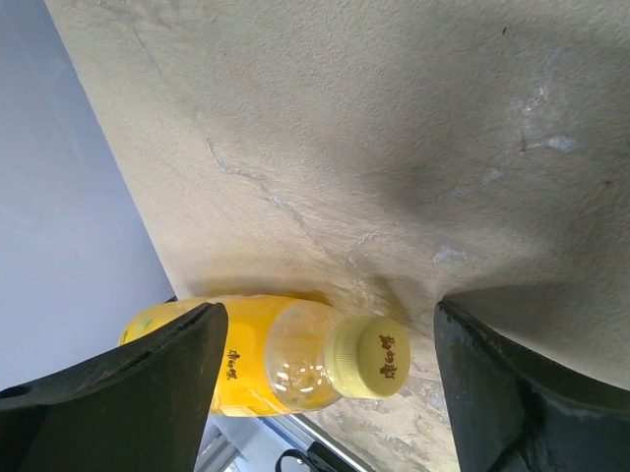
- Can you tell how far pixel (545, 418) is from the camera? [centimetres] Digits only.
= 6.2
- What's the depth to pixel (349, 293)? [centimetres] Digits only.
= 18.3
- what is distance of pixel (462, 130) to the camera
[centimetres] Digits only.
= 10.3
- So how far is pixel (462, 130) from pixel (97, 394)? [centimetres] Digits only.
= 9.6
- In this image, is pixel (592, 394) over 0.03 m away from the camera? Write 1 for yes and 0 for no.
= 1
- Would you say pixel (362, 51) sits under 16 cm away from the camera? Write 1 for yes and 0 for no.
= 1
